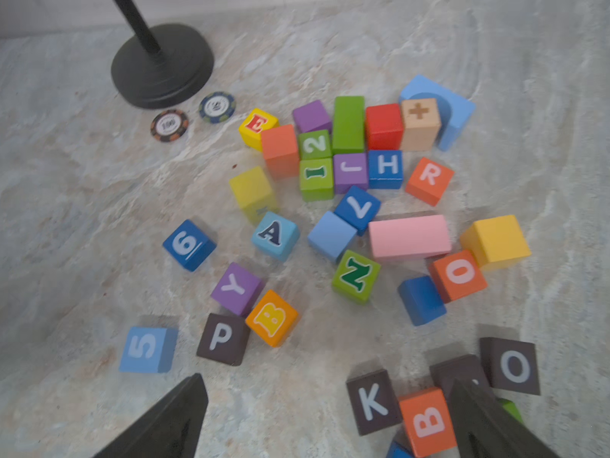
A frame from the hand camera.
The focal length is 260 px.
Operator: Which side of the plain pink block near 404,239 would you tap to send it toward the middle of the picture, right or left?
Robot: right
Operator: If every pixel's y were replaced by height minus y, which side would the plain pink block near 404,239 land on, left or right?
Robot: right
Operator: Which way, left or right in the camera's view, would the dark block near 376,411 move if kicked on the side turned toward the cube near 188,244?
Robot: right
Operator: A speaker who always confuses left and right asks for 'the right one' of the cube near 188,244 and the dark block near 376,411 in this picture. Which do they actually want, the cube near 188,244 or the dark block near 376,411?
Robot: the cube
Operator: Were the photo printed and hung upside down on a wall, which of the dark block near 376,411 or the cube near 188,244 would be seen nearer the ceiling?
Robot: the dark block
